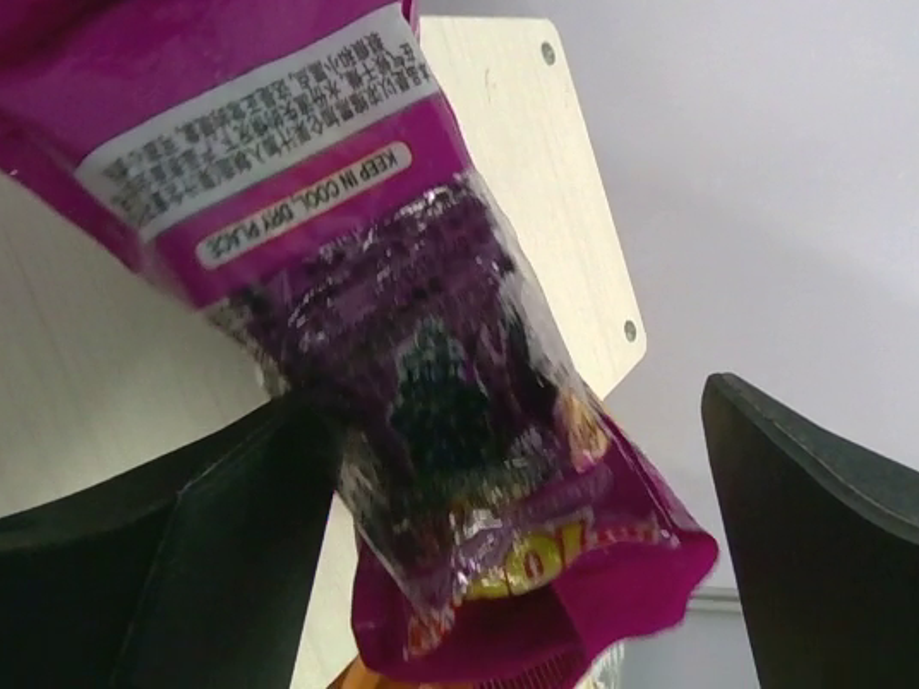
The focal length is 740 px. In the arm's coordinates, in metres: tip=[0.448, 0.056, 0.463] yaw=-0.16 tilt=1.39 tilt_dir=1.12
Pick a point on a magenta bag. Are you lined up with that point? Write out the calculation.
Magenta bag: pixel (189, 81)
Going straight down, the gripper lands at: (218, 424)
Gap right in the picture: about -0.076 m
Gap up in the picture: about 0.027 m
Picture right, in the arm's axes = (cos(yaw), sin(yaw)) = (cos(-0.16), sin(-0.16)) = (0.987, -0.159)
Picture up, in the arm's axes = (-sin(yaw), cos(yaw)) = (0.159, 0.987)
Move = gap right * picture right + gap up * picture up = -0.076 * (0.987, -0.159) + 0.027 * (0.159, 0.987) = (-0.071, 0.039) m
Target = tip + move = (0.448, 0.056) + (-0.071, 0.039) = (0.377, 0.095) m
Distance to move = sqrt((-0.071)^2 + 0.039^2) = 0.081 m
Lined up (within 0.02 m)? 0.081 >= 0.02, so no
